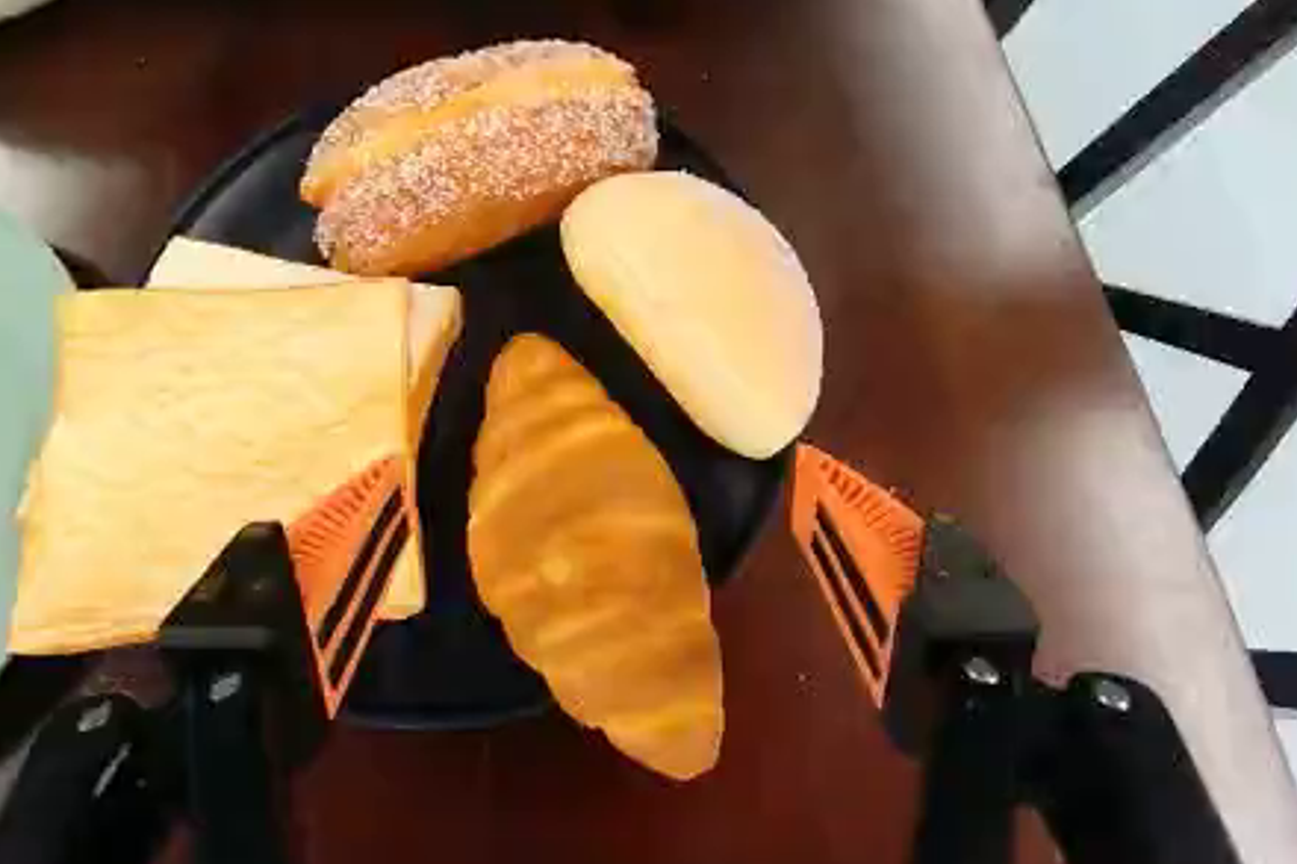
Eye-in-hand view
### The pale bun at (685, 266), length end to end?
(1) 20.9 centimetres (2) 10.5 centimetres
2

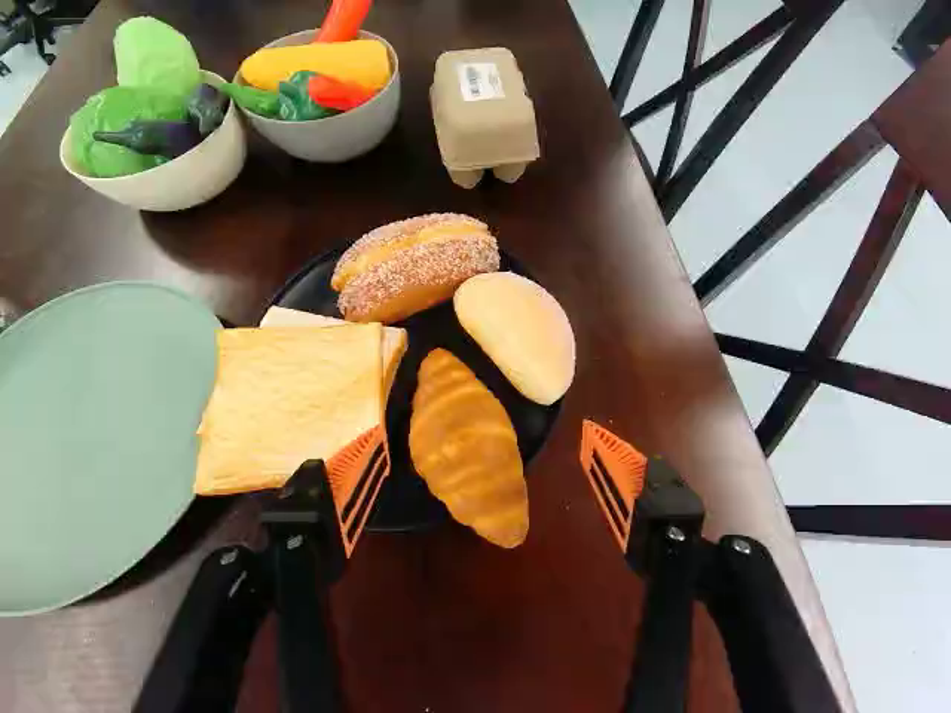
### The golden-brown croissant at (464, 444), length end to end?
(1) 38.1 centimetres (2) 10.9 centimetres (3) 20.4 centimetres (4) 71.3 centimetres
2

